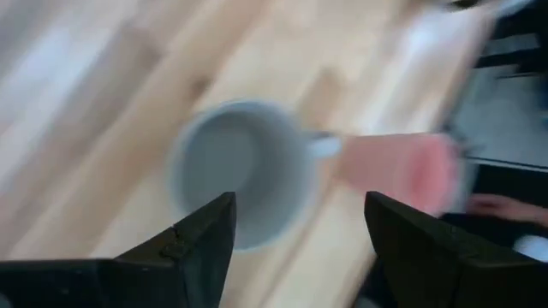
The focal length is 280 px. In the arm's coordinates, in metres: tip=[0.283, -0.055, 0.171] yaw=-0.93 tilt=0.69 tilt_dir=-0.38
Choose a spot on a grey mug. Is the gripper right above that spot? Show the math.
Grey mug: pixel (242, 171)
Going straight down, the gripper lands at: (184, 177)
Gap right in the picture ≈ 0.053 m
Gap up in the picture ≈ 0.004 m
Picture right, in the arm's axes = (cos(yaw), sin(yaw)) = (cos(-0.93), sin(-0.93)) = (0.598, -0.802)
Picture up, in the arm's axes = (-sin(yaw), cos(yaw)) = (0.802, 0.598)
Move = gap right · picture right + gap up · picture up = 0.053 · (0.598, -0.802) + 0.004 · (0.802, 0.598) = (0.035, -0.040) m
New position = tip + move = (0.283, -0.055) + (0.035, -0.040) = (0.318, -0.095) m
Distance to move = √(0.035² + (-0.040)²) = 0.053 m
Lined up (within 0.02 m)? 0.053 ≥ 0.02, so no
